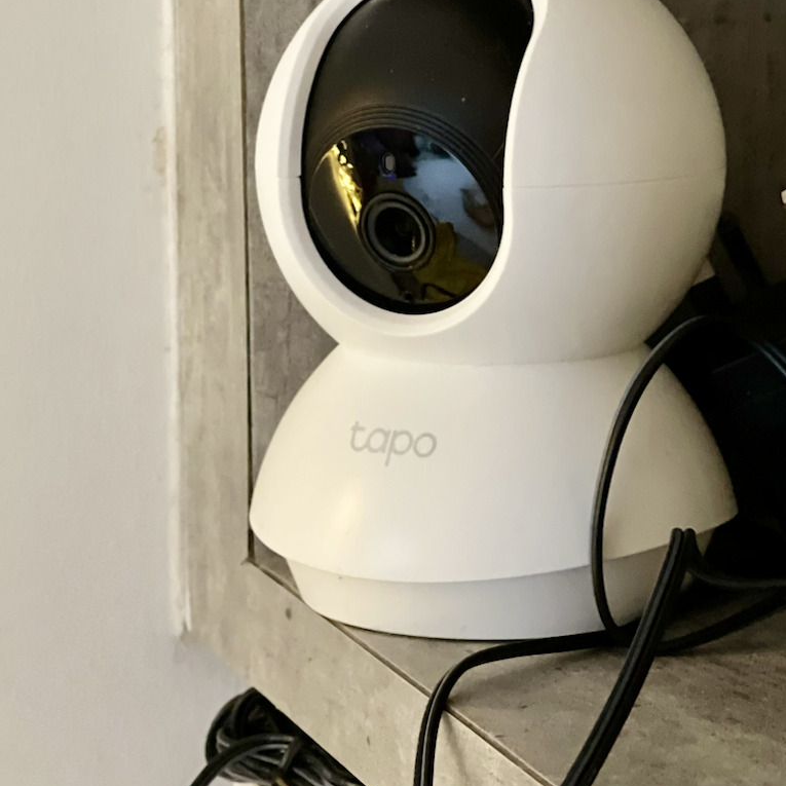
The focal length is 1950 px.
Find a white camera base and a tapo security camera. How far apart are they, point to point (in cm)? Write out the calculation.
White camera base: pixel (477, 493), depth ≈ 32.2 cm
Tapo security camera: pixel (487, 288), depth ≈ 32.0 cm
Offset across the image ≈ 3.4 cm
Depth offset = 32.2 - 32.0 = 0.2 cm
Distance = sqrt(offset across the image^2 + depth offset^2) = sqrt(3.4^2 + 0.2^2) = 3.4 cm
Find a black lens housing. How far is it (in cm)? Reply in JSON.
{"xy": [414, 137], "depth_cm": 32.3}
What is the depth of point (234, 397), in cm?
39.9
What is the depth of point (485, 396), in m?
0.329
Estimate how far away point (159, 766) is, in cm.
42.3
